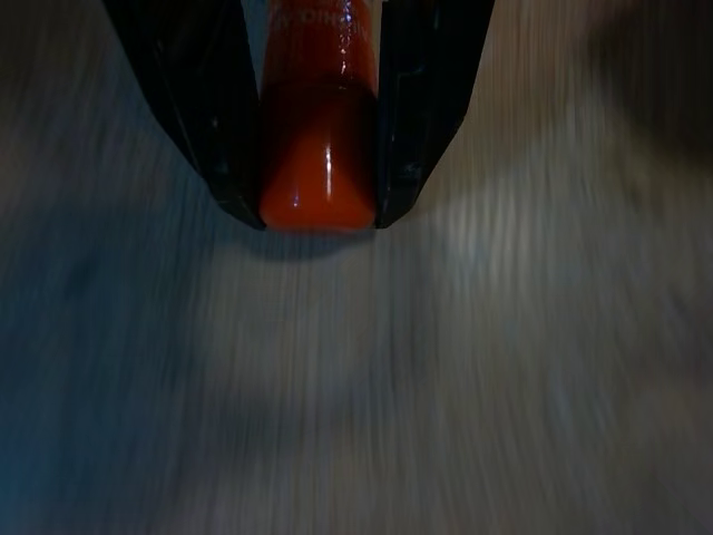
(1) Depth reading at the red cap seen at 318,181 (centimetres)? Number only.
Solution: 8.9
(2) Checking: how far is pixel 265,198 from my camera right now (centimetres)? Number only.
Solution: 9.3
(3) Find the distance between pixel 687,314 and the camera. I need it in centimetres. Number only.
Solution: 12.7
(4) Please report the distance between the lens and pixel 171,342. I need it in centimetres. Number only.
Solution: 11.6
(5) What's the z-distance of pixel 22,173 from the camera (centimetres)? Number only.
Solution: 12.1
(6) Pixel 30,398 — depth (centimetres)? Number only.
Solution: 11.5
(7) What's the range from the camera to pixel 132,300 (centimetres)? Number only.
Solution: 11.7
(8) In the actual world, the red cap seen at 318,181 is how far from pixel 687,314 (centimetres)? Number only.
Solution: 11.2
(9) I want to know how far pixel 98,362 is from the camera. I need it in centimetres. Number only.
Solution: 11.6
